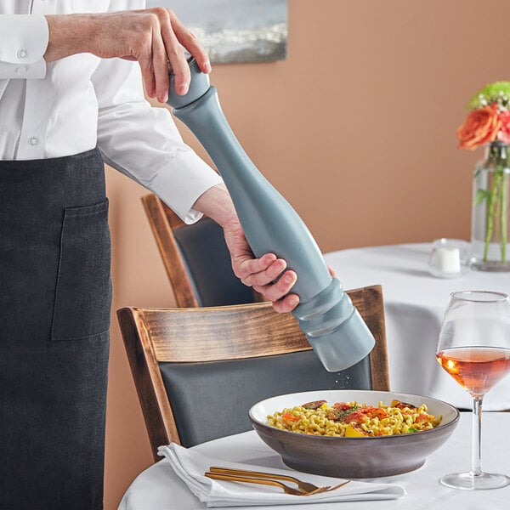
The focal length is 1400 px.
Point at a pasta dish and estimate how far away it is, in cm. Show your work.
Location: (354, 419)
Opposite edges: (268, 419), (439, 419)
Apparent size = 439 − 268 = 171 px
True size ≈ 21.0 cm
Distance = focal length × true size / apparent size = 1400 × 21.0 / 171 = 171.9 cm
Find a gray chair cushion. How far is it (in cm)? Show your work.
Location: (244, 388)
Opposite edges: (171, 403), (368, 364)
Apparent size = √((368 − 171)² + (403 − 364)²) = 201 px
True size ≈ 29.4 cm
Distance = focal length × true size / apparent size = 1400 × 29.4 / 201 = 204.8 cm
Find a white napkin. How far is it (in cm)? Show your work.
Location: (258, 492)
Opposite edges: (158, 451), (405, 494)
Apparent size = √((405 − 158)² + (494 − 451)²) = 251 px
True size ≈ 28.3 cm
Distance = focal length × true size / apparent size = 1400 × 28.3 / 251 = 157.8 cm
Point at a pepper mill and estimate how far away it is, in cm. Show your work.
Location: (274, 230)
Opposite edges: (170, 72), (356, 360)
Apparent size = √((356 − 170)² + (360 − 72)²) = 343 px
True size ≈ 40.3 cm
Distance = focal length × true size / apparent size = 1400 × 40.3 / 343 = 164.5 cm
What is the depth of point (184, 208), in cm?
213.6
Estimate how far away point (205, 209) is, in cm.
212.1
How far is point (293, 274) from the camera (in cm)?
162.3
